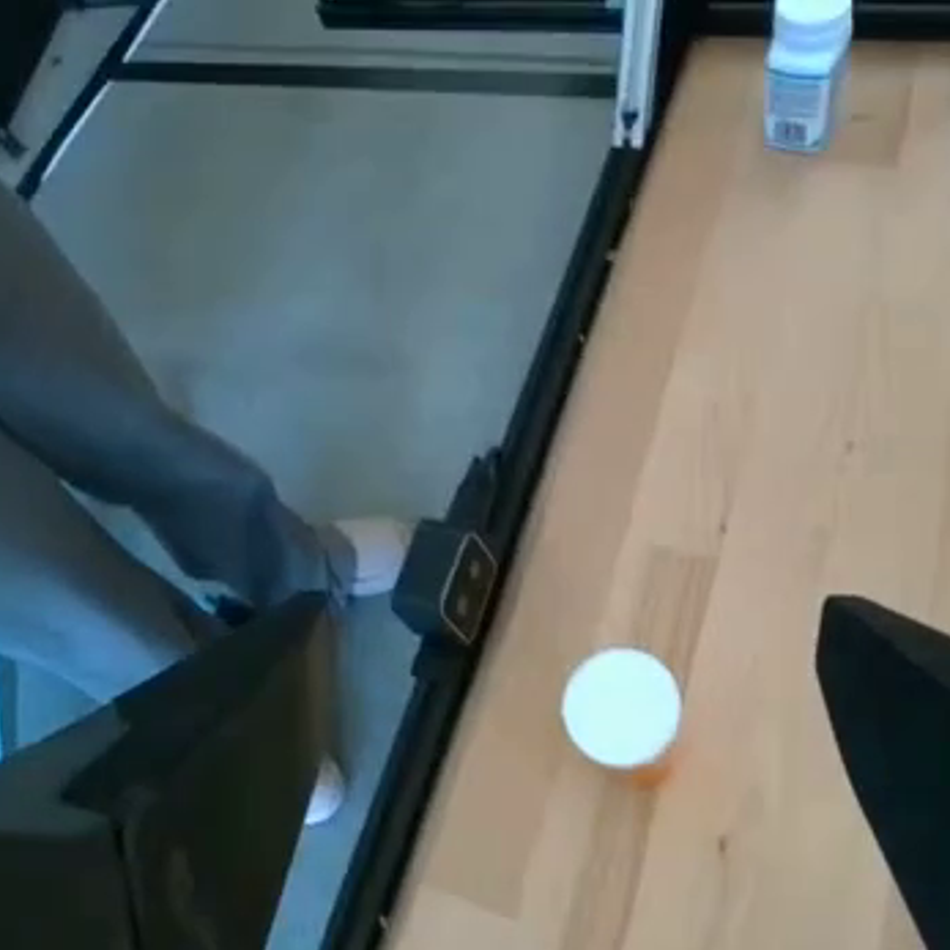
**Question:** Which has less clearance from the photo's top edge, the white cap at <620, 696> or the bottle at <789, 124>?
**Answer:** the bottle

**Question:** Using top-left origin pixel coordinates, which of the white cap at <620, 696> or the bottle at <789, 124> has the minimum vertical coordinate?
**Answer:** the bottle

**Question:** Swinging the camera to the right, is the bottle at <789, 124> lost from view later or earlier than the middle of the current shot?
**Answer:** later

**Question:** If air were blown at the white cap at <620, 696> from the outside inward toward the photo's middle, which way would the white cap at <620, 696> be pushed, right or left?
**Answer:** left

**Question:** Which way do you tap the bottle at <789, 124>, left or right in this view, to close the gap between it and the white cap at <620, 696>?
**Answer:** left

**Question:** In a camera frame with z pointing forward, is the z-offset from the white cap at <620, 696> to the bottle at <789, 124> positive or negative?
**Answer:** positive

